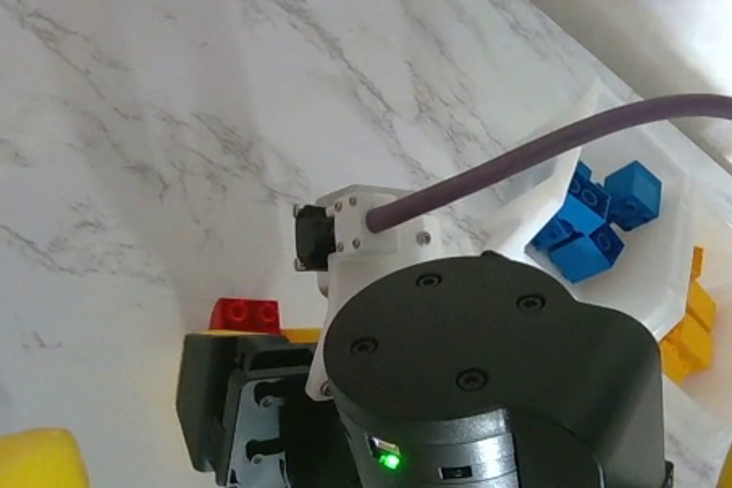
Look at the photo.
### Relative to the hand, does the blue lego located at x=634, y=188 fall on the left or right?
right

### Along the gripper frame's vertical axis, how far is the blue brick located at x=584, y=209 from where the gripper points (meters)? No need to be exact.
0.11 down

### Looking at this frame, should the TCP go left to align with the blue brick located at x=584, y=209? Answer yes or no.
No

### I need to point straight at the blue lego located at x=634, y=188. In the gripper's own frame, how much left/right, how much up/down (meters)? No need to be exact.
0.17 right and 0.11 down

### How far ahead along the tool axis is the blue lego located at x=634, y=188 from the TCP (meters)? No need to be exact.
0.38

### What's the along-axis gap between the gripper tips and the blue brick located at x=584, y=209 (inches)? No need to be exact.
13

